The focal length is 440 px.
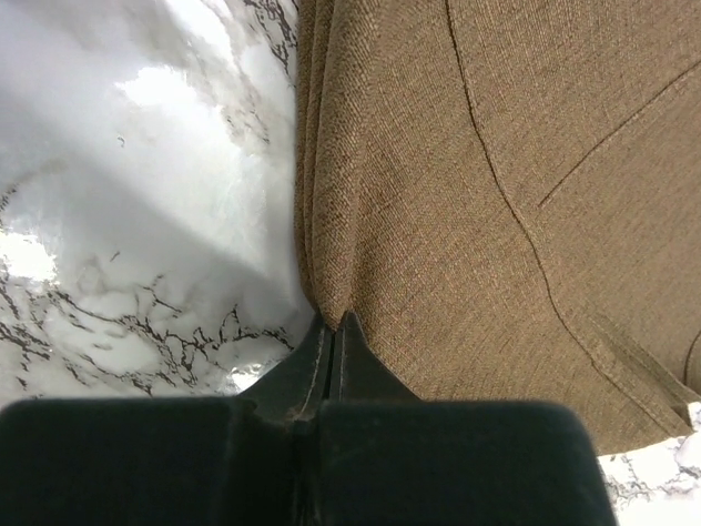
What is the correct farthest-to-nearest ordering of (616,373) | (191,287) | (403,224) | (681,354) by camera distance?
(681,354) > (616,373) > (403,224) > (191,287)

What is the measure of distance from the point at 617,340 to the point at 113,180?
24.0cm

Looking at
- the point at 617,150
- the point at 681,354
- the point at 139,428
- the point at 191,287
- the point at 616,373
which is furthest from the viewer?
the point at 681,354

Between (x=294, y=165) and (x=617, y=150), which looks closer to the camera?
(x=294, y=165)

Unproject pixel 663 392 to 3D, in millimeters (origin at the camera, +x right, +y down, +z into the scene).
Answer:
(175, 72, 238)

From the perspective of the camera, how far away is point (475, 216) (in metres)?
0.17

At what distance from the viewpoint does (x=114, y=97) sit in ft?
0.37

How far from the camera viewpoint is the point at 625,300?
0.729 feet

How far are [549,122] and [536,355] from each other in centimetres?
10.7

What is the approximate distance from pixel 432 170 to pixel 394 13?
0.05 meters

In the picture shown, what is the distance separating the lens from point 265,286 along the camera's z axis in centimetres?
14.2

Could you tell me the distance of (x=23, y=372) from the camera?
0.393 ft

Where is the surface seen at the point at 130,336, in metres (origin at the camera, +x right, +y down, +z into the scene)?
(-0.065, 0.022, 0.129)

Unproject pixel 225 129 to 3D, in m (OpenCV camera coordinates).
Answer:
(-0.036, -0.038, 0.125)

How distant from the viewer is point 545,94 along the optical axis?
0.16 meters

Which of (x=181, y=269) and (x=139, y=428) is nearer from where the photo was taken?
(x=139, y=428)

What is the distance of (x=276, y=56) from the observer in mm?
126

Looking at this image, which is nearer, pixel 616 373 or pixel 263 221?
pixel 263 221

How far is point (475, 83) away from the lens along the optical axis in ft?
0.50

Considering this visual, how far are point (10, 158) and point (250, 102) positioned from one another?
6.2 centimetres

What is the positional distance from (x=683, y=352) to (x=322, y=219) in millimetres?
252

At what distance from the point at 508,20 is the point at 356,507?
0.536ft

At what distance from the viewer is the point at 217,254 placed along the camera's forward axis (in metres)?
0.13
